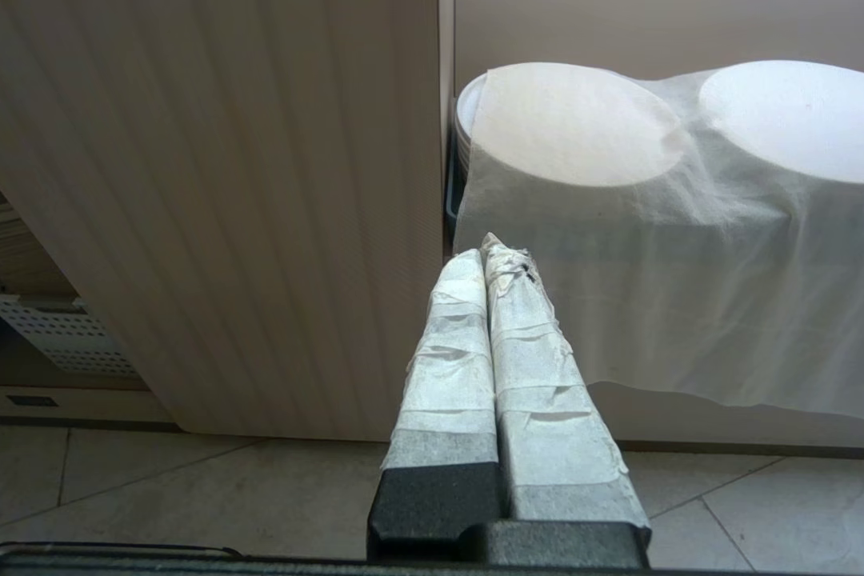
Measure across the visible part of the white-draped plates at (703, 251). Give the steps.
True size ≈ 38.6 cm
Opposite edges: (703, 72), (703, 396)
Size in pixels = 396 - 72 = 324 px
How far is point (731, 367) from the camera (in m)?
0.58
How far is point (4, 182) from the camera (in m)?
0.45
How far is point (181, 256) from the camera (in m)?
0.50
